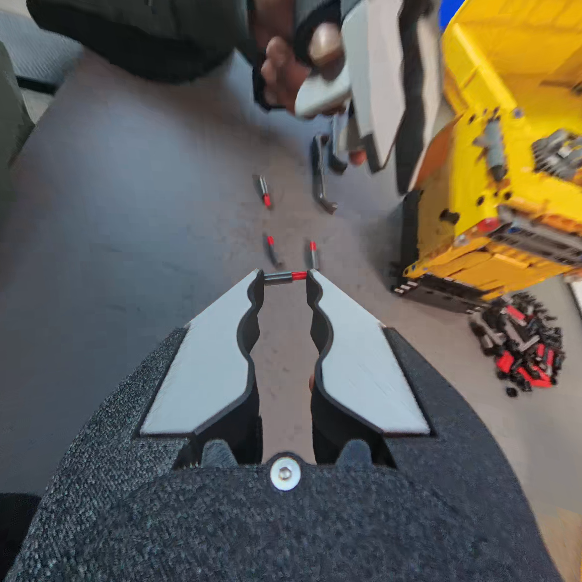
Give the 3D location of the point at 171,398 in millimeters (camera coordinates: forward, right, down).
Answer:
(69, -31, 28)

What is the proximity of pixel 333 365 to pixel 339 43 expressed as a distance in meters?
0.15

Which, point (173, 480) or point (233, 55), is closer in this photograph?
point (173, 480)

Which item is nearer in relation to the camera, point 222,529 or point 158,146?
point 222,529

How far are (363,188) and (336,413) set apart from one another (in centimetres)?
23.5

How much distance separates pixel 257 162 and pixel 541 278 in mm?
228

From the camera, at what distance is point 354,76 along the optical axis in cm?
12.1

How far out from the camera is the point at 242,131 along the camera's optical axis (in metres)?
0.25

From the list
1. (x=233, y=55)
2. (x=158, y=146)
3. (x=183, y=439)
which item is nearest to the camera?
(x=183, y=439)

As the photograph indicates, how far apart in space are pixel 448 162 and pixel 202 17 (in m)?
0.21

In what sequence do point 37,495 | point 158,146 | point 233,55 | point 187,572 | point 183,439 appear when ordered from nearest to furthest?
1. point 187,572
2. point 183,439
3. point 37,495
4. point 158,146
5. point 233,55

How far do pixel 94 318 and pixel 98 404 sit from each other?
0.05 meters

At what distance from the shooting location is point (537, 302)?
0.828ft

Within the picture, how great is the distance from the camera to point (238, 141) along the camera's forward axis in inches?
9.54

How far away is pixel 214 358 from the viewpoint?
81 millimetres

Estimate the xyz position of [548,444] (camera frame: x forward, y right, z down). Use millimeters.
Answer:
(207, 198, 119)

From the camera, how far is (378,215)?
0.25m

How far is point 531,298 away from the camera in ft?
0.82

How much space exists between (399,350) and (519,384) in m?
0.21

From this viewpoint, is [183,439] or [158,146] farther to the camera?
[158,146]

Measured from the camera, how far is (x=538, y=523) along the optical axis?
0.18 metres

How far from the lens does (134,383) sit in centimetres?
7.2

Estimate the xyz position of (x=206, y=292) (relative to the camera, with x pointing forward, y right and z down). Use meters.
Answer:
(0.187, -0.059, 0.002)
